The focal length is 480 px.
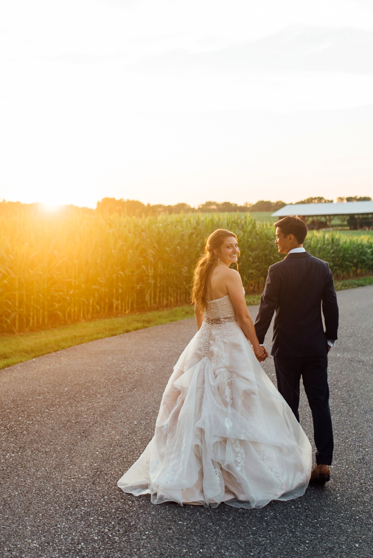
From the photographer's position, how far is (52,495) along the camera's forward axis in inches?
133

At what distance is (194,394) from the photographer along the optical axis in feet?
11.4

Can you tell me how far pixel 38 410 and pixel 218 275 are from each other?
2.77 m

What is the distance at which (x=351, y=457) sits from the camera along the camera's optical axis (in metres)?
3.98

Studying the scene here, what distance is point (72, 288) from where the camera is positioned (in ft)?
35.8

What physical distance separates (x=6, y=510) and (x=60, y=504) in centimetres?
35

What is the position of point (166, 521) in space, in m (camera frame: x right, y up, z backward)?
(-0.12, -1.52, -3.02)

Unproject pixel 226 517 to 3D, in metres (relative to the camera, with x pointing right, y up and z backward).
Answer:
(0.26, -1.53, -3.08)

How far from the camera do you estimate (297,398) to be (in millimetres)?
3766

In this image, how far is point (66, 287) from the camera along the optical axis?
10.8 meters

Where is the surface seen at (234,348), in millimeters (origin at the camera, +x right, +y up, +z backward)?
(359, -517, -3600)

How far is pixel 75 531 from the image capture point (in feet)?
9.60

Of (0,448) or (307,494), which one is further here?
(0,448)

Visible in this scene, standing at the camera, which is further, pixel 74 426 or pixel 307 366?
pixel 74 426

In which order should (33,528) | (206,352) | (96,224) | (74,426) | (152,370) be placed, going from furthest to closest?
(96,224) → (152,370) → (74,426) → (206,352) → (33,528)

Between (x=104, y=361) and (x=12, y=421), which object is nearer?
(x=12, y=421)

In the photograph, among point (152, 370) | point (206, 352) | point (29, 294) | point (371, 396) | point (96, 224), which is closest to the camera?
point (206, 352)

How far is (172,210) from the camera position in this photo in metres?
16.3

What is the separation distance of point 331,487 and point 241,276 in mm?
12677

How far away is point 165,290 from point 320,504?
1040 centimetres

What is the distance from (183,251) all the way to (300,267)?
10.2 metres

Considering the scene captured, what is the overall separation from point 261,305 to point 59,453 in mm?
2110

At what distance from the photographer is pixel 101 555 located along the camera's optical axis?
2.69 metres
